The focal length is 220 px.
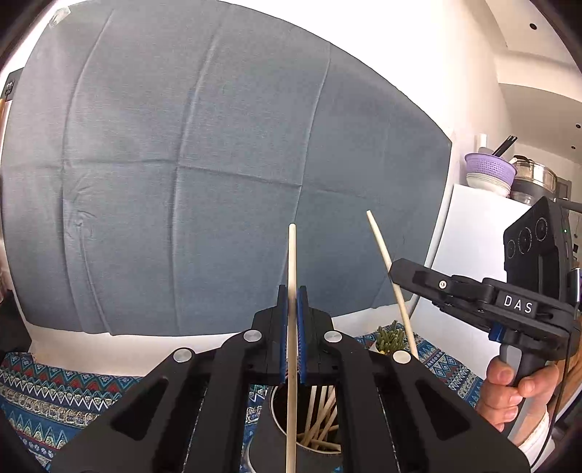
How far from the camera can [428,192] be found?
0.599 m

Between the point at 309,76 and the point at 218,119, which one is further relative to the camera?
the point at 309,76

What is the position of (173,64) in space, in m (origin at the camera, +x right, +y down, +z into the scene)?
(-0.169, -0.249, 0.218)

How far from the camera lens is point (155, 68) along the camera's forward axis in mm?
207

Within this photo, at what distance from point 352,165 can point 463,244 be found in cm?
58.3

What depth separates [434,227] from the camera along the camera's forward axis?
68.8cm

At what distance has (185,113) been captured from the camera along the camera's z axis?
257 mm

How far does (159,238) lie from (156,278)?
0.070 metres

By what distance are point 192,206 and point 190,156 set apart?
74 millimetres

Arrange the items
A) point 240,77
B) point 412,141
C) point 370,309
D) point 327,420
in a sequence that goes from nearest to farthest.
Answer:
point 327,420
point 240,77
point 412,141
point 370,309

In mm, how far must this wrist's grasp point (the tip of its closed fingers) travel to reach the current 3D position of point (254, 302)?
307

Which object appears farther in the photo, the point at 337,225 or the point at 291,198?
the point at 337,225

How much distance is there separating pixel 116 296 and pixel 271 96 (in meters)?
0.415

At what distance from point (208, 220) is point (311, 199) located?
0.184m

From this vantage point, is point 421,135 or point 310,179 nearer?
point 310,179

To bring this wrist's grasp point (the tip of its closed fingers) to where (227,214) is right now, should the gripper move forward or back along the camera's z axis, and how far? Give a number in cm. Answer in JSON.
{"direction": "forward", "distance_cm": 20.6}

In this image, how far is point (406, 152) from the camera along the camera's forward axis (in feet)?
1.622

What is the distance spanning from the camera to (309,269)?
45.2 cm

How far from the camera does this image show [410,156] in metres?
0.505

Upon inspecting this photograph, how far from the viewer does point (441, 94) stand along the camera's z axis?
51.2 centimetres

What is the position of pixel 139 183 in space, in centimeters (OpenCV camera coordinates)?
(-21.2, -7.6, 25.7)

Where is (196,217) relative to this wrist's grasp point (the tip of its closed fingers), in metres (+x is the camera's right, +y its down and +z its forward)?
(-0.140, -0.064, 0.184)

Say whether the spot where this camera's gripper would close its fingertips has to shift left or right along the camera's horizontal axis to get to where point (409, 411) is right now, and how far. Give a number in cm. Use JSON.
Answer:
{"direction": "right", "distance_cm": 3.3}

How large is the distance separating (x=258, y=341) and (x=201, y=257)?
0.967 ft

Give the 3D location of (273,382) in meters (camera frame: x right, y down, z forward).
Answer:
(-0.005, 0.048, 0.063)

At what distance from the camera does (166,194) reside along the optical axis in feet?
0.925

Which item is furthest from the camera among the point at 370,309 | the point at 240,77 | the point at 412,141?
the point at 370,309
